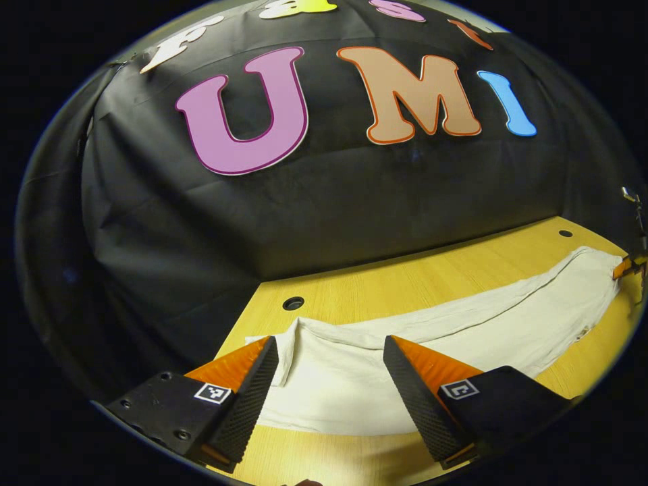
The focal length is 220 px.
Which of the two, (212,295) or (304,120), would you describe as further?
(212,295)

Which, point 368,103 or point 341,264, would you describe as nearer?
point 368,103

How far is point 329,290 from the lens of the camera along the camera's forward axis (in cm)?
47.5

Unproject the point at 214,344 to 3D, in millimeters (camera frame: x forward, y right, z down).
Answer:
(568, -363, 373)

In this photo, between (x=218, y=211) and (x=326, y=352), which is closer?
(x=326, y=352)

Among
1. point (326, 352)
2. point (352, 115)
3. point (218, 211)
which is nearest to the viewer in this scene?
point (326, 352)

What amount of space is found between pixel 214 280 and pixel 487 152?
0.787m

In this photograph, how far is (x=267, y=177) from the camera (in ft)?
1.313

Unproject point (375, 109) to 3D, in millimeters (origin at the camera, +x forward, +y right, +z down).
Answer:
(327, 95, -289)

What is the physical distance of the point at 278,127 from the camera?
13.65 inches

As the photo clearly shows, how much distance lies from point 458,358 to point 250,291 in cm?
52.5

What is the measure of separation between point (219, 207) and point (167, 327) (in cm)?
46.6

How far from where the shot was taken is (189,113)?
0.318 metres

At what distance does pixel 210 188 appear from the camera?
40.6cm

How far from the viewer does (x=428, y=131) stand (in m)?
0.348

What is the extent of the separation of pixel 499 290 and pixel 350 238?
0.333 m

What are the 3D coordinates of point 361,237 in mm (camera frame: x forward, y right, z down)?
(478, 84, -15)

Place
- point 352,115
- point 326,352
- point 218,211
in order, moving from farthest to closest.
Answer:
1. point 218,211
2. point 352,115
3. point 326,352

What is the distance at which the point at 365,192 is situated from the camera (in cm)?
41.8

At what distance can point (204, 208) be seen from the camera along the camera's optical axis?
0.428 metres

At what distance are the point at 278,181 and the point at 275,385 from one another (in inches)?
15.80

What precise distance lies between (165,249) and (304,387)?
0.480m

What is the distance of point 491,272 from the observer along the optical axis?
0.340 meters
